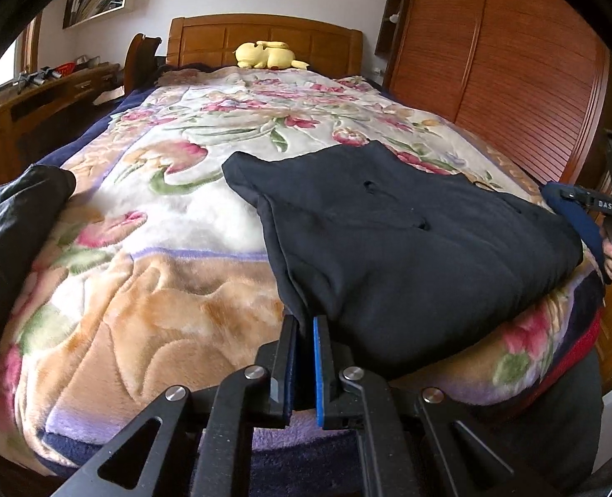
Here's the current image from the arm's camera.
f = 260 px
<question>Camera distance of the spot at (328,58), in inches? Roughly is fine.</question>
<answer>58</answer>
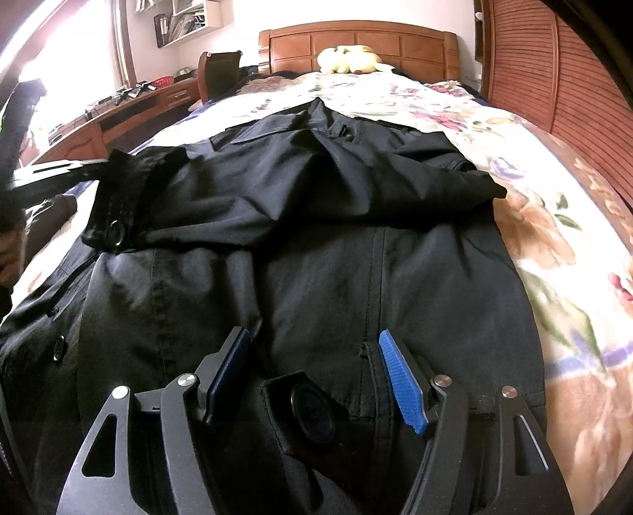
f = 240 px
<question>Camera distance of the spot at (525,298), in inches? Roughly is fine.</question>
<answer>4</answer>
